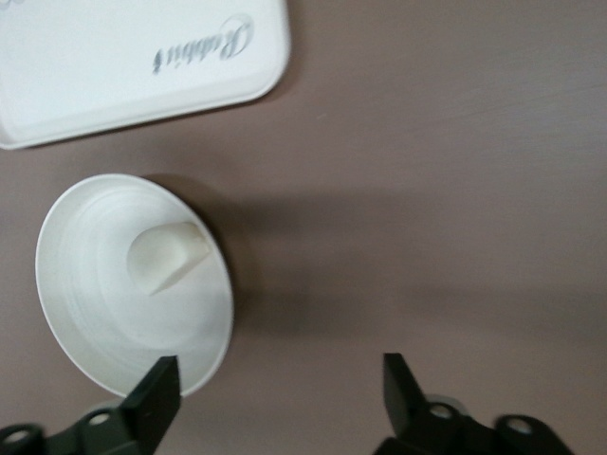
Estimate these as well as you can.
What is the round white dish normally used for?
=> Holding food
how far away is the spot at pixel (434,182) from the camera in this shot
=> Approx. 9.8in.
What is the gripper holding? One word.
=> Nothing
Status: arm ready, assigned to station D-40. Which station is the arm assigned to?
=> The arm is assigned to station D-40.
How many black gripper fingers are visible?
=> Two fingers
